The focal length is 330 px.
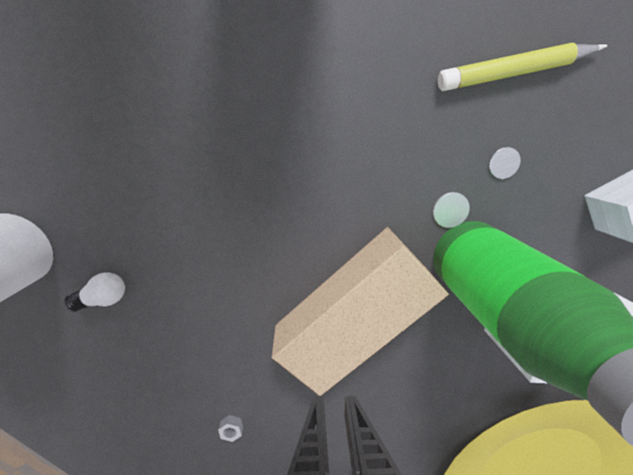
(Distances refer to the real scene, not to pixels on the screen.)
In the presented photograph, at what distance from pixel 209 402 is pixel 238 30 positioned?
0.835ft

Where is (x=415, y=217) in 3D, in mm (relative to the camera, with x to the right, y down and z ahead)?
(64, -13, 214)

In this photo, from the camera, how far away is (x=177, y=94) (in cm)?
18.4

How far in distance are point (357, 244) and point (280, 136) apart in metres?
0.08

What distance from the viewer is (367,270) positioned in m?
0.19

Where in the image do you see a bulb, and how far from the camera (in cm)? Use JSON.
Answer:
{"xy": [97, 292], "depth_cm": 19.9}

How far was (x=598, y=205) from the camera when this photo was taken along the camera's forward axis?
0.21 meters

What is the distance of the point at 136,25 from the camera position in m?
0.17

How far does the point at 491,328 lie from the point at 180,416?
23.7cm

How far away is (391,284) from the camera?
0.19 meters

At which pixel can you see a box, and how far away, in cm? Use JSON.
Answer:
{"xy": [355, 313], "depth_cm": 19.4}

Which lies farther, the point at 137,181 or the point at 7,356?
the point at 7,356

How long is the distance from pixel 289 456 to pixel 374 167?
0.810ft

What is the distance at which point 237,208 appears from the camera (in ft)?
0.68

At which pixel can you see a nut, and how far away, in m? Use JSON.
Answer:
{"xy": [230, 432], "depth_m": 0.262}

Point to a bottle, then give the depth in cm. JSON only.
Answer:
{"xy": [545, 317], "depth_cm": 12.9}

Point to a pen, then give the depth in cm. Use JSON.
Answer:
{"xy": [513, 65], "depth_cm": 17.7}

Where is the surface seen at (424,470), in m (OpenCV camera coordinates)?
(0.095, 0.205, 0.291)

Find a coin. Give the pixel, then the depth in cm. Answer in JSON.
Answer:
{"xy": [451, 209], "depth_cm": 21.1}

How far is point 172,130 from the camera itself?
0.624ft

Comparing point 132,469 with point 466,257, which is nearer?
point 466,257

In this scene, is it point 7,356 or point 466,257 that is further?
point 7,356

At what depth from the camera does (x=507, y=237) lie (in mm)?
187
